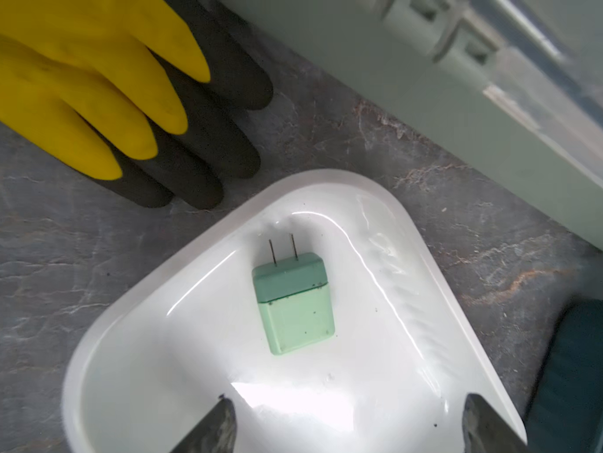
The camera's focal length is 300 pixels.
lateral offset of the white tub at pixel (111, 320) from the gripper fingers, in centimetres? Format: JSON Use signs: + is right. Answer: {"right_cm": -8.2}
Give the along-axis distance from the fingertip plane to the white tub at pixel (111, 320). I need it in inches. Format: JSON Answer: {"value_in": 0.9}
